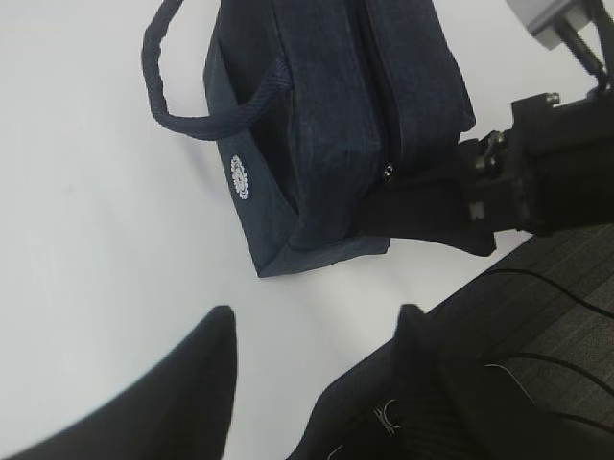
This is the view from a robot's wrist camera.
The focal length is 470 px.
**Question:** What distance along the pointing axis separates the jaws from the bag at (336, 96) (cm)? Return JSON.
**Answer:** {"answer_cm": 16.5}

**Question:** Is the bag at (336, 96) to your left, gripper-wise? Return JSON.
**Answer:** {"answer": false}

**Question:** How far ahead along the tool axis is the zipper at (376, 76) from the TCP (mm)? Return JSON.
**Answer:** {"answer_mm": 181}

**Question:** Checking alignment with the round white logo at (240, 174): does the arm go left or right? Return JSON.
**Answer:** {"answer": "left"}

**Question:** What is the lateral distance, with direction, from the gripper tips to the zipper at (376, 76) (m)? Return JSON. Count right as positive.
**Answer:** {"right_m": 0.036}

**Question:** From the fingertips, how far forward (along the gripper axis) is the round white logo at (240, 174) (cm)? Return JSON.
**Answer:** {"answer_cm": 26.0}

